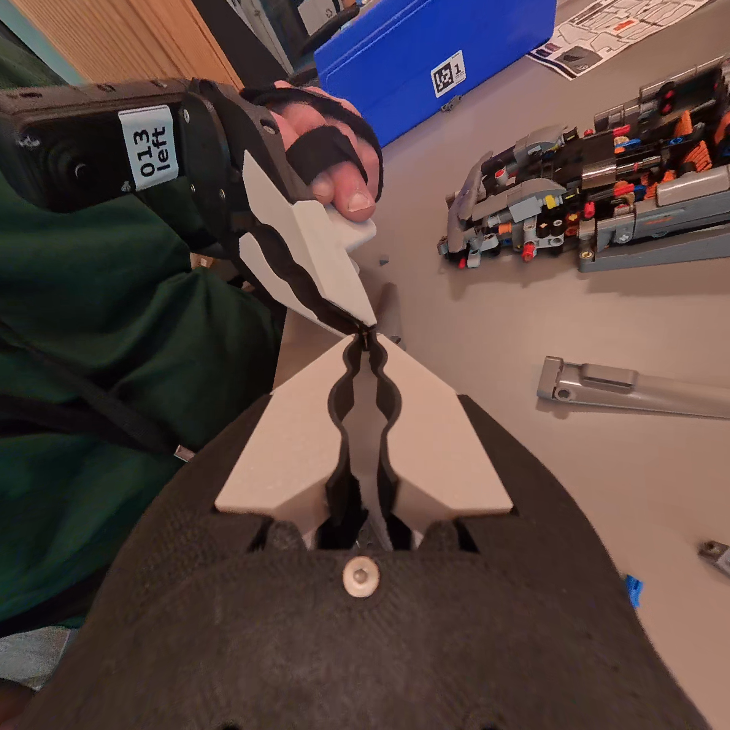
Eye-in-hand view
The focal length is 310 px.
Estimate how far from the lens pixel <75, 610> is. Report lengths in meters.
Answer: 0.234
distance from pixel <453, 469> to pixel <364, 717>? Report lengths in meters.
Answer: 0.044
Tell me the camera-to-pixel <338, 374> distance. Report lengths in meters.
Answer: 0.103
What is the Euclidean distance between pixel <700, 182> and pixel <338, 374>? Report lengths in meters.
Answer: 0.197
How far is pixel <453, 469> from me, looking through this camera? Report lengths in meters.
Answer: 0.072
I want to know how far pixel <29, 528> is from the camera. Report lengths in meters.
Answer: 0.172
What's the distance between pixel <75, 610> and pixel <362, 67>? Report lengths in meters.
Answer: 0.594
